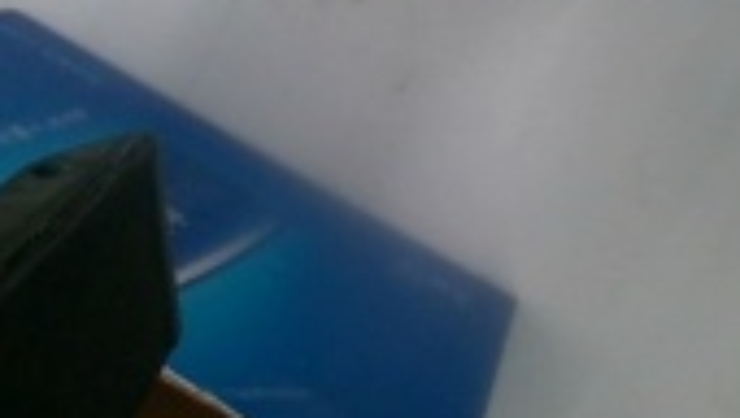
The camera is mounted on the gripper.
Q: Measure how much further back the spot at x=380, y=320 is relative to the spot at x=50, y=389. I need it in inches.
A: About 10 inches.
Q: Which is the closer of the two, the spot at x=541, y=306 or the box @ x=224, y=241?
A: The box @ x=224, y=241.
Q: Estimate the true distance between the spot at x=380, y=320 and the spot at x=424, y=2. I need it in inches.
A: About 5 inches.
Q: i need the depth for the spot at x=424, y=2
I need it in inches.
A: About 15 inches.
Q: Say the depth of the spot at x=407, y=285. I need it in inches.
A: About 14 inches.
Q: What's the distance to the spot at x=546, y=254 from the camera position? I need it in inches.
A: About 15 inches.
Q: How far are the box @ x=224, y=241 and the spot at x=407, y=285 from each other? I need it in inches.
A: About 3 inches.
Q: How far away from the viewer does the spot at x=306, y=237 sit? I need it in inches.
A: About 14 inches.
